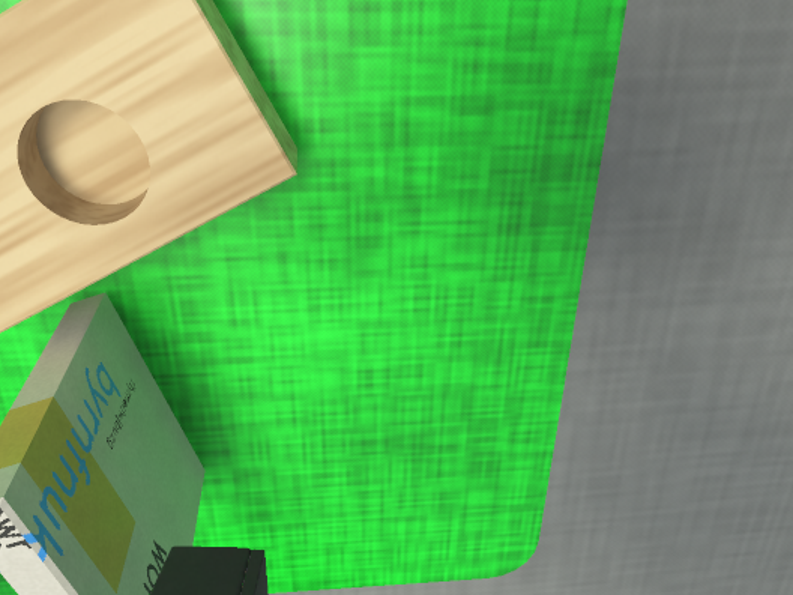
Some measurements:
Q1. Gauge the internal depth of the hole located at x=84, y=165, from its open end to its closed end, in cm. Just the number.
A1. 1.1

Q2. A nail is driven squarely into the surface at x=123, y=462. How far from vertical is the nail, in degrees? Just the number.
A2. 90

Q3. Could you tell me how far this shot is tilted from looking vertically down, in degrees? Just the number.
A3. 28

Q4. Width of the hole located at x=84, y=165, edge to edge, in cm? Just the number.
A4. 2.3

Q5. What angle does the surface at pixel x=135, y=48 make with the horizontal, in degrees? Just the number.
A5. 0

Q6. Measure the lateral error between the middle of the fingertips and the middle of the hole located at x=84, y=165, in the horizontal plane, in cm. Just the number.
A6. 7.4

